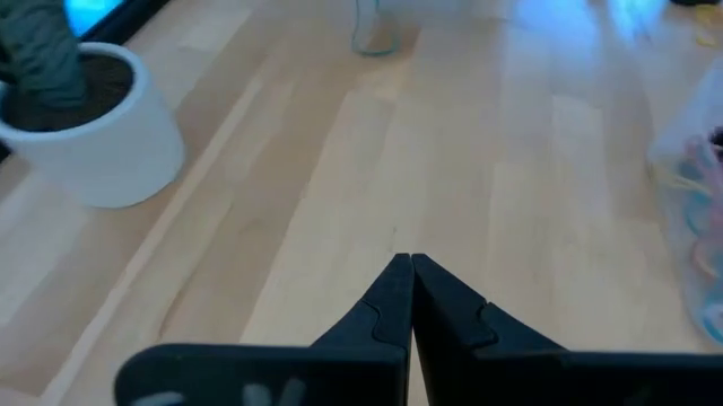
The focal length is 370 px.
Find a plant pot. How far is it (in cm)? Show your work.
Pixel: (111, 158)
Edge pixels: (53, 180), (154, 86)
Span in the image = sqrt((154 - 53)^2 + (180 - 86)^2) = 138 px
Actual span: about 9.0 cm
Depth = focal length * actual span / span in the image = 370 * 9.0 / 138 = 24.1 cm
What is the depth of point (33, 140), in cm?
20.7
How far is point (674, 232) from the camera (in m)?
0.27
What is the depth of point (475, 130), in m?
0.32
